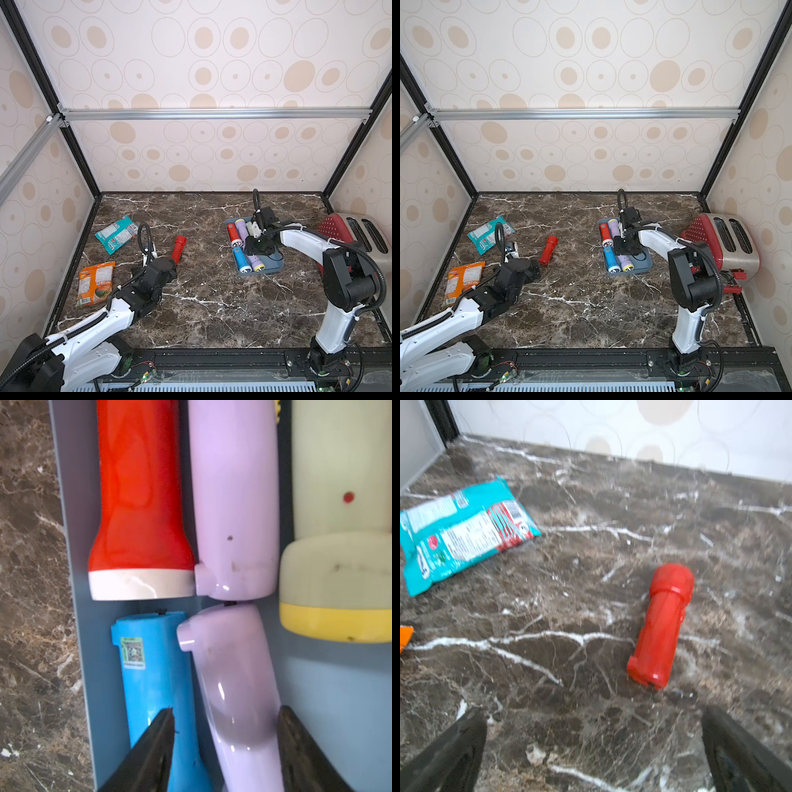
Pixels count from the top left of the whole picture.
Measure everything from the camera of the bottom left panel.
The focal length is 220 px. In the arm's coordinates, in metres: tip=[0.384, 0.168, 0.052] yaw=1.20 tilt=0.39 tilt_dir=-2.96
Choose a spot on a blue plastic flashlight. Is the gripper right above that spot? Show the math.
Blue plastic flashlight: at (156, 671)
Spot straight below the gripper: (225, 719)
Error right in the image ≈ -0.037 m
Error up in the image ≈ 0.013 m
Image right, in the arm's axes = (cos(yaw), sin(yaw)) = (cos(1.20), sin(1.20)) = (0.362, 0.932)
Image up, in the arm's axes = (-sin(yaw), cos(yaw)) = (-0.932, 0.362)
Move = error right × image right + error up × image up = -0.037 × (0.362, 0.932) + 0.013 × (-0.932, 0.362) = (-0.026, -0.030) m
Target = tip + move = (0.384, 0.168) + (-0.026, -0.030) = (0.358, 0.138) m
Distance to move = √((-0.026)² + (-0.030)²) = 0.040 m
Lined up (within 0.02 m)? 0.040 ≥ 0.02, so no
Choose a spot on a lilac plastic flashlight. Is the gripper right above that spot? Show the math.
Lilac plastic flashlight: at (234, 501)
Spot straight below the gripper: (225, 719)
Error right in the image ≈ 0.003 m
Error up in the image ≈ 0.084 m
Image right, in the arm's axes = (cos(yaw), sin(yaw)) = (cos(1.20), sin(1.20)) = (0.362, 0.932)
Image up, in the arm's axes = (-sin(yaw), cos(yaw)) = (-0.932, 0.362)
Move = error right × image right + error up × image up = 0.003 × (0.362, 0.932) + 0.084 × (-0.932, 0.362) = (-0.077, 0.033) m
Target = tip + move = (0.384, 0.168) + (-0.077, 0.033) = (0.307, 0.201) m
Distance to move = √((-0.077)² + 0.033²) = 0.084 m
Lined up (within 0.02 m)? 0.084 ≥ 0.02, so no
